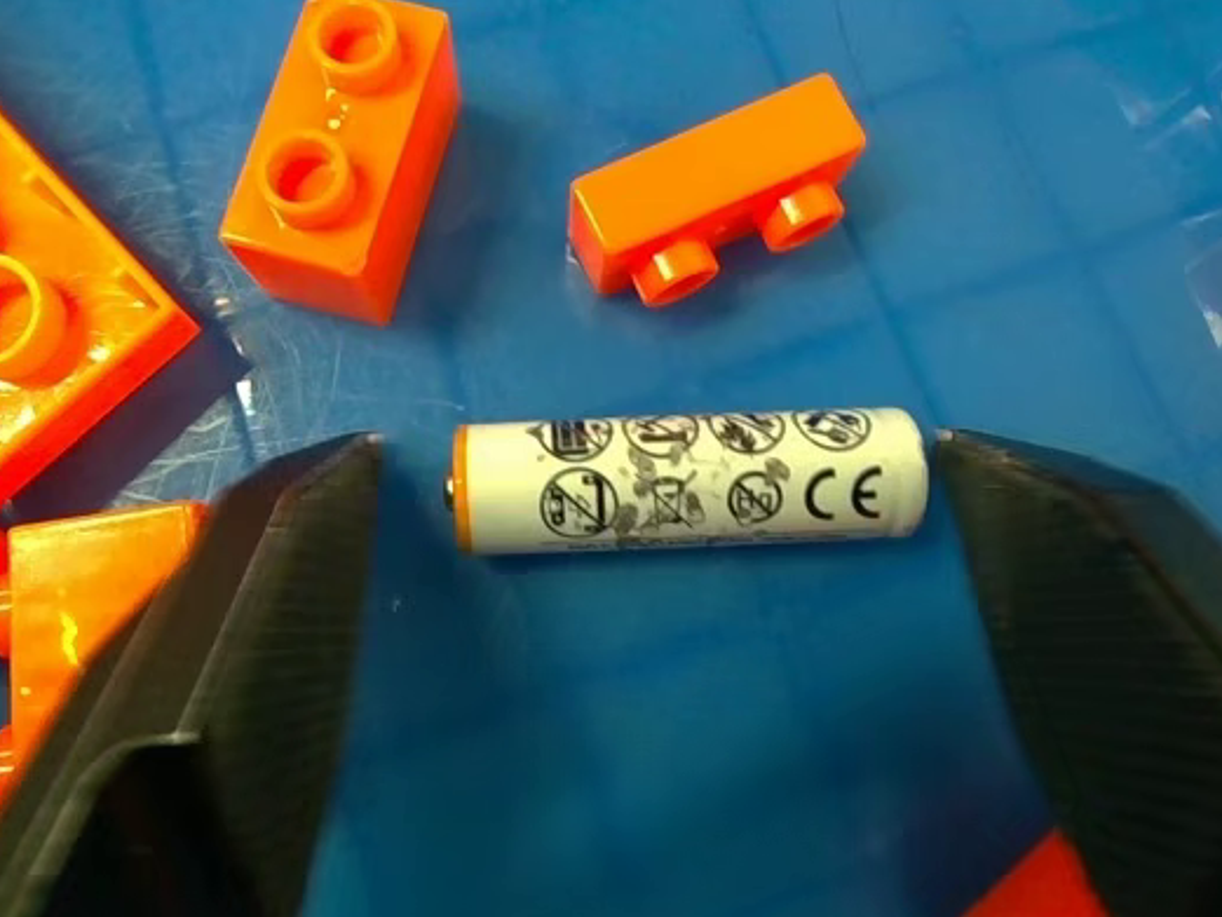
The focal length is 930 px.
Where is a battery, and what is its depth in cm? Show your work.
Location: (770, 474)
Edge pixels: (684, 417), (689, 546)
Size in the image = √((689 - 684)² + (546 - 417)²) = 129 px
Actual size ≈ 1.4 cm
Depth = focal length × actual size / size in the image = 930 × 1.4 / 129 = 10.1 cm
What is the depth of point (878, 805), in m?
0.100
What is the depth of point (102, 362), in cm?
9.9
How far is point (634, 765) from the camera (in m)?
0.101
